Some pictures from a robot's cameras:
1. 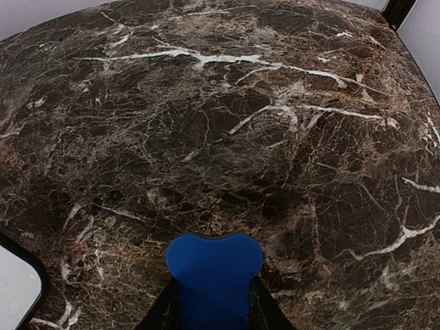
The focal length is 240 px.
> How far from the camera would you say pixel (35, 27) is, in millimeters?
243 mm
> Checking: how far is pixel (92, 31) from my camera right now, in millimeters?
224 mm
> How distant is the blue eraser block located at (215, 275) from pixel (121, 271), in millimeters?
85 mm
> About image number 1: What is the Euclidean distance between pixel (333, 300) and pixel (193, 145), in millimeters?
148 mm
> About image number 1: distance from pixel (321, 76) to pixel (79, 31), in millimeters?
281 mm
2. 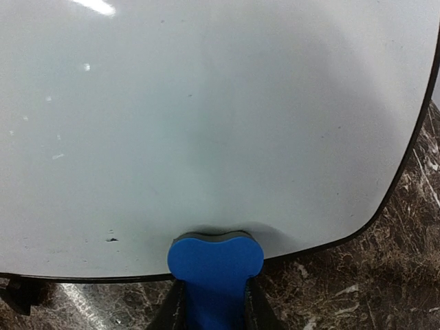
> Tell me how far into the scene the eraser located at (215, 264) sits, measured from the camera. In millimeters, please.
84 mm
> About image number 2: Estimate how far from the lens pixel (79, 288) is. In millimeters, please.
127 mm
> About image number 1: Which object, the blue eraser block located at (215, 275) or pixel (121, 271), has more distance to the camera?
Pixel (121, 271)
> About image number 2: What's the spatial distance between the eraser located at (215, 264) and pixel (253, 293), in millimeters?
18 mm
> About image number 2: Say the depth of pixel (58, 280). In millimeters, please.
122 mm
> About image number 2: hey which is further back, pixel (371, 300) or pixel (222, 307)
Pixel (371, 300)
